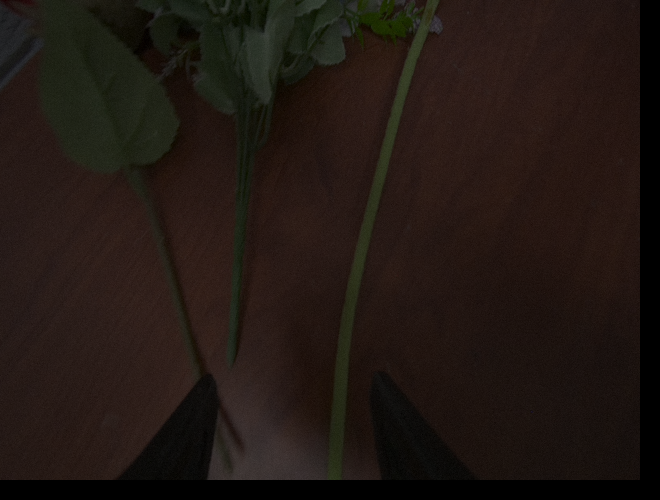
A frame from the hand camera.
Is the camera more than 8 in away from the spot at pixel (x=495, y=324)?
no
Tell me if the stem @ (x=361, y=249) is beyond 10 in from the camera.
no
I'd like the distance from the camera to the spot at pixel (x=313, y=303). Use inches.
5.9 in
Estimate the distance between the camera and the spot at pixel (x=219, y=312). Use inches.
5.9 in
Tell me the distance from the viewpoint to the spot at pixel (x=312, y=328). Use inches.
5.8 in
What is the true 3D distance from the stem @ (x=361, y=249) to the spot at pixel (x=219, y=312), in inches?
3.4 in
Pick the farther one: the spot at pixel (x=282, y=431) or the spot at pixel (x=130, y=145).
the spot at pixel (x=130, y=145)
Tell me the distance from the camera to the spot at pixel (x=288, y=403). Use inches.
5.4 in
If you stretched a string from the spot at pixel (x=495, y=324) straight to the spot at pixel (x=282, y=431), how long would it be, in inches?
4.7 in
